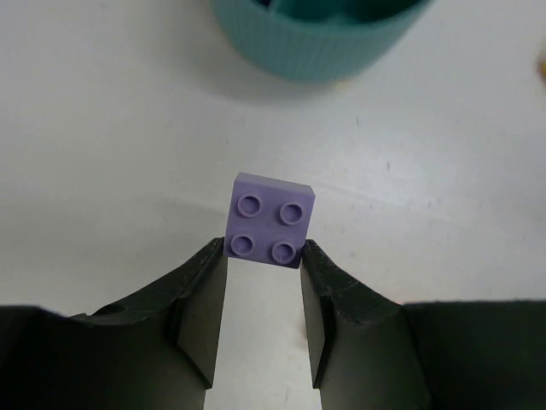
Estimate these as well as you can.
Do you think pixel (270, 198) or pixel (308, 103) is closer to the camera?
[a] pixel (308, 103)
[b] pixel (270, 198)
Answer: [b]
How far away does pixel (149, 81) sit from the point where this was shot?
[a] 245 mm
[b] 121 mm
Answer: [a]
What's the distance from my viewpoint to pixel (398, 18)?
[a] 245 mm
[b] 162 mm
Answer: [b]
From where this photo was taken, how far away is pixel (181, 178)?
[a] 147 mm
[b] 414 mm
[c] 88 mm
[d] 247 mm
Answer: [d]
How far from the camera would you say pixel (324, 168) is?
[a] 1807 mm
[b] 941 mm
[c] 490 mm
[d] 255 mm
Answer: [d]
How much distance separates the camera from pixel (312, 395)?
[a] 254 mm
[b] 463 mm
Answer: [a]
